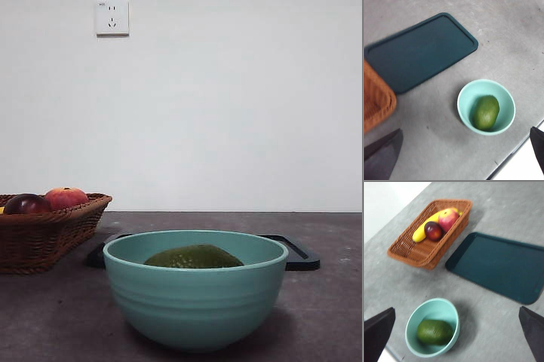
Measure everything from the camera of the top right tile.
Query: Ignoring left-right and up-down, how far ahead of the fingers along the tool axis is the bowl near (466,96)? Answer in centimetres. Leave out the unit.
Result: 25.2
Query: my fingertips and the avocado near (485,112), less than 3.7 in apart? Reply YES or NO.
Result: NO
